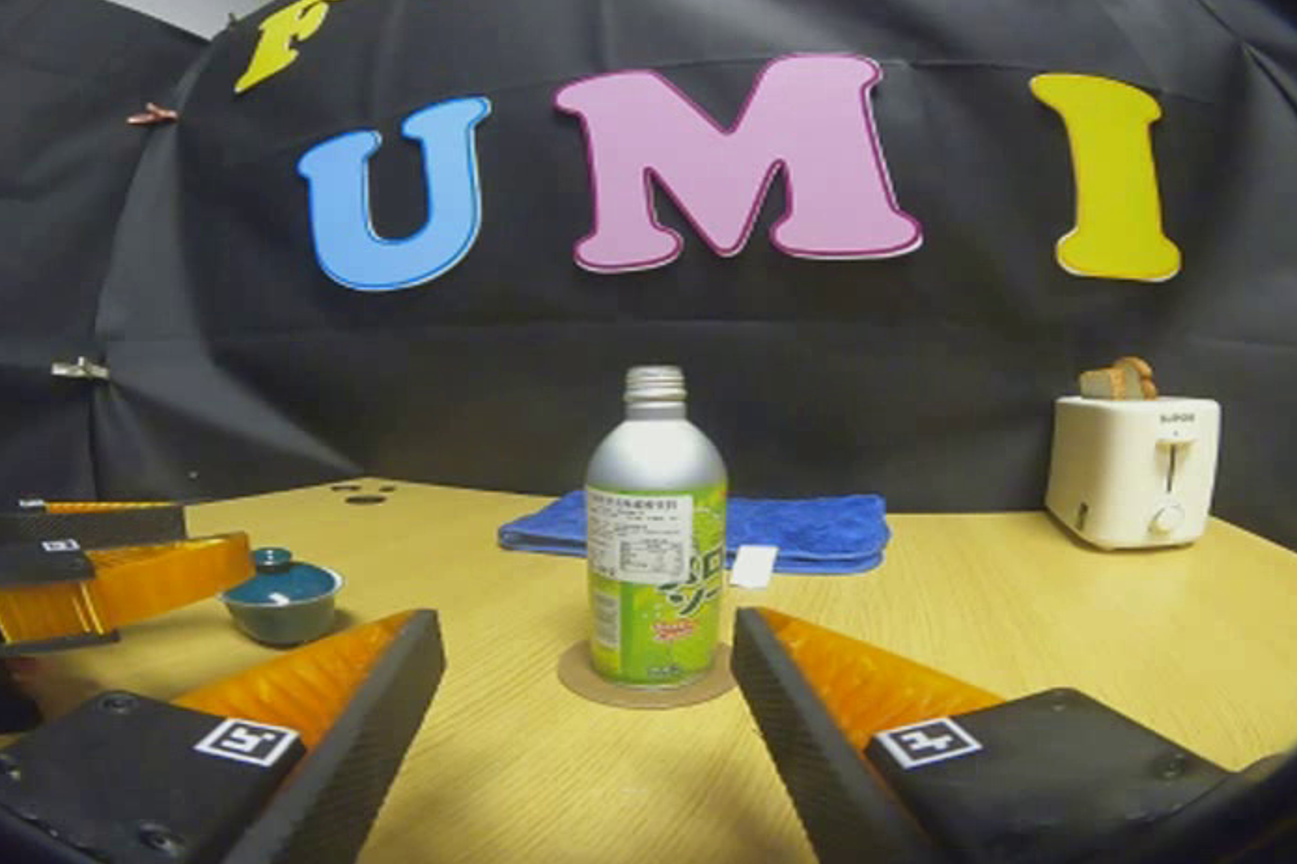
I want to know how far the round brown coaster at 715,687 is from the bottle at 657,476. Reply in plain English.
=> Taking depth into account, the round brown coaster at 715,687 and the bottle at 657,476 are 134mm apart.
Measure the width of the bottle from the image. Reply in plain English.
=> Edge to edge, the bottle spans 63mm.
